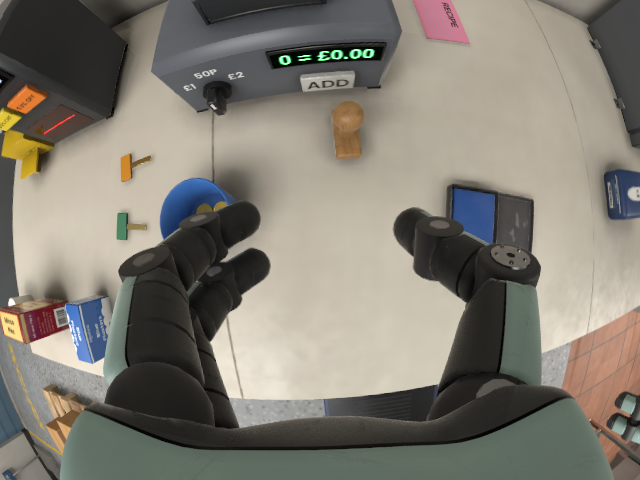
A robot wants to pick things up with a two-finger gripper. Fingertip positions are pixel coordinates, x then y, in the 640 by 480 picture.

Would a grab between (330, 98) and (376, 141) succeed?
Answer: Yes

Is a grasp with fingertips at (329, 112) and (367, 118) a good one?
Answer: Yes

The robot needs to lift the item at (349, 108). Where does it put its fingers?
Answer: [[323, 119], [371, 126]]

